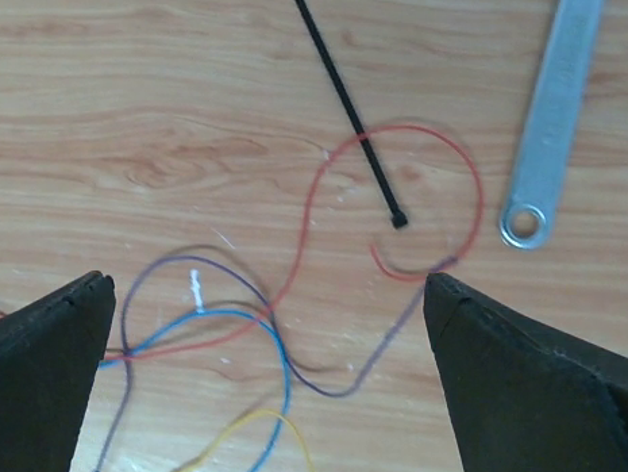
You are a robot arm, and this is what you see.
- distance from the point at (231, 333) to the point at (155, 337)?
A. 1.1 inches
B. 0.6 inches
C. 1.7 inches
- C
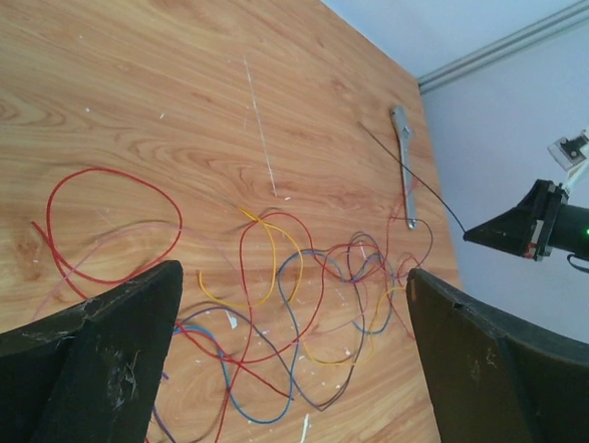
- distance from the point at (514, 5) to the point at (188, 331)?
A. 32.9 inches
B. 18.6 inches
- A
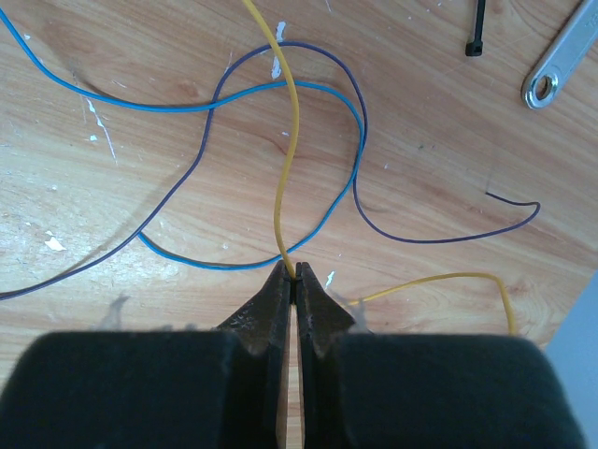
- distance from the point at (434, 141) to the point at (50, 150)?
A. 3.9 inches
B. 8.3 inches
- B
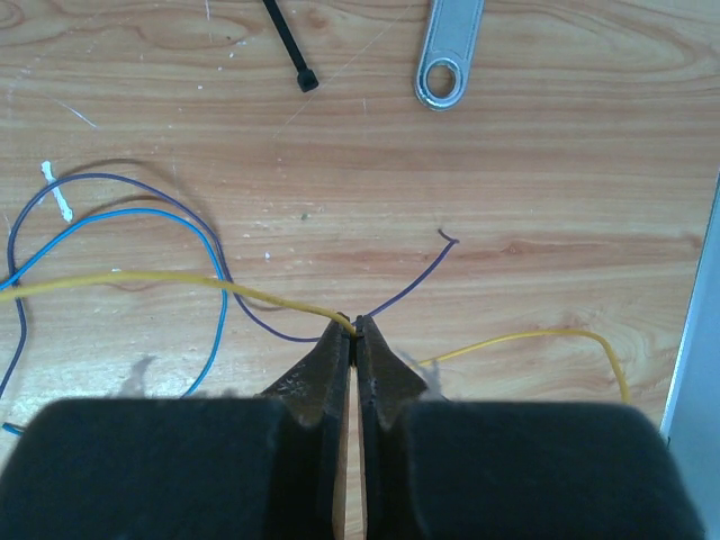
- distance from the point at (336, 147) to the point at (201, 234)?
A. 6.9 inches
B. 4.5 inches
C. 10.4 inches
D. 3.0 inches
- D
